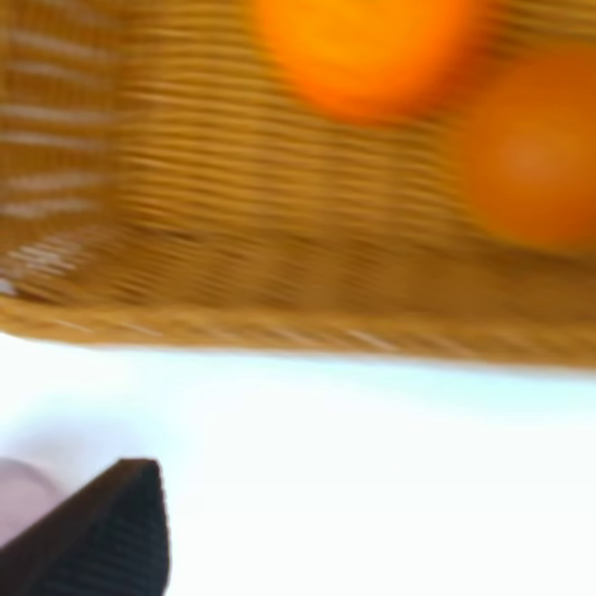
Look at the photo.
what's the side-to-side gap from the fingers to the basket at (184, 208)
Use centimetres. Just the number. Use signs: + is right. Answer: -8.9
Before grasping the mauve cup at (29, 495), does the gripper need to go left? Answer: Yes.
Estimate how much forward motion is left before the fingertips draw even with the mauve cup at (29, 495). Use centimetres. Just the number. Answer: 15.2
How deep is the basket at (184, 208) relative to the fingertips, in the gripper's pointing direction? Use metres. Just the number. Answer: 0.188
